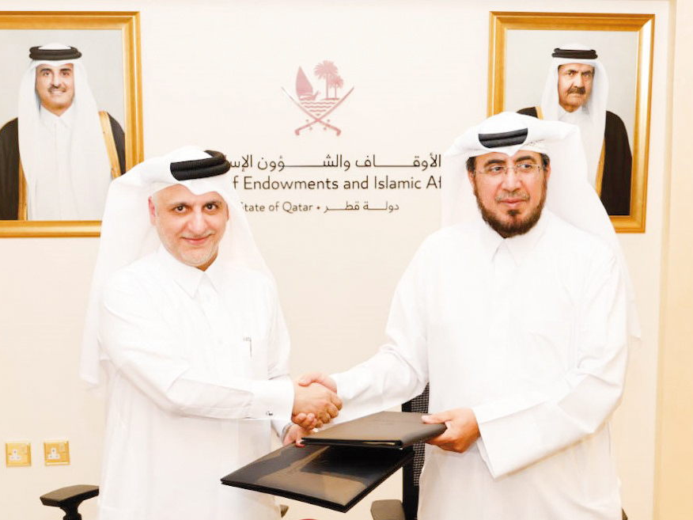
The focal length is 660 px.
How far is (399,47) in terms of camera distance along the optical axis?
10.8 feet

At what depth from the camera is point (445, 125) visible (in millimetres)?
3339

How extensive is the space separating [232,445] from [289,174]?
155 cm

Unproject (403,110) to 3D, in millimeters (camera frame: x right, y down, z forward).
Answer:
(288, -751, 3320)

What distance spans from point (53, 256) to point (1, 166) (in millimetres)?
488

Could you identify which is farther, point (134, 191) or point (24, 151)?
point (24, 151)

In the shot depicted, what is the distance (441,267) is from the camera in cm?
228

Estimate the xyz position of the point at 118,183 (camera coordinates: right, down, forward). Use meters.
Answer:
(-0.76, -0.26, 2.21)

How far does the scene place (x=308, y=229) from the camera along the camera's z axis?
3358 millimetres

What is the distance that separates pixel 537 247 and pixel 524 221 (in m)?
0.12

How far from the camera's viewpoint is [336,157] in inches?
131

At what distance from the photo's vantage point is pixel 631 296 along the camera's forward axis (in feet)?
7.30

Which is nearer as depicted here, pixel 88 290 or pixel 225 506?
pixel 225 506

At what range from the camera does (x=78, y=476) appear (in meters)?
3.37

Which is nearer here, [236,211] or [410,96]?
[236,211]

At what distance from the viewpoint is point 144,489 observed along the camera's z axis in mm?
2082

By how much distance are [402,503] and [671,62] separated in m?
2.57

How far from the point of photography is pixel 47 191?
3210mm

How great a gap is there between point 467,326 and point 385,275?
1.25 meters

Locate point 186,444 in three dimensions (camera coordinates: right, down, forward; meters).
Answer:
(-0.51, 0.59, 2.11)

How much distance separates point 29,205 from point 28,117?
42 centimetres
